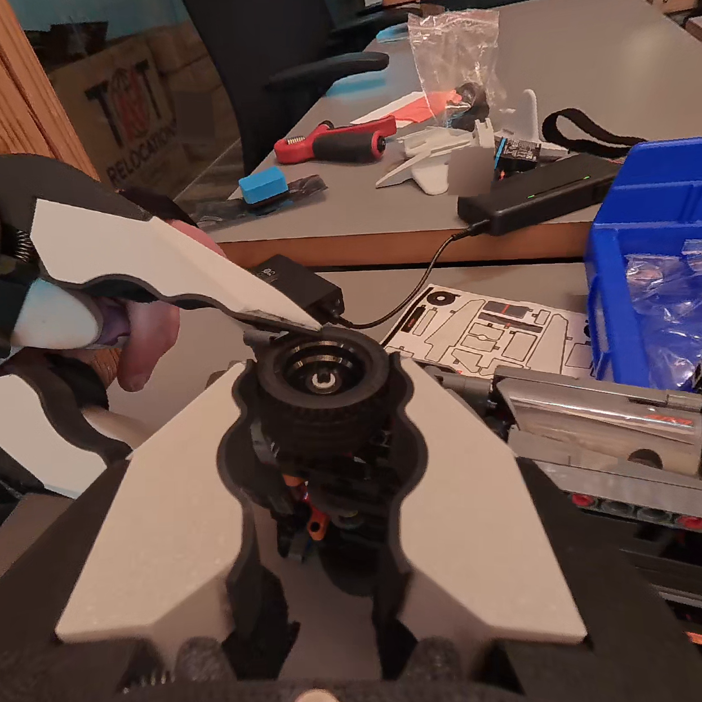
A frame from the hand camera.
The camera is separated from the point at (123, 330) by 20 centimetres.
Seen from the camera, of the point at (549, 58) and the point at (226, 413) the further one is the point at (549, 58).
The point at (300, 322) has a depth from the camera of 15 centimetres.
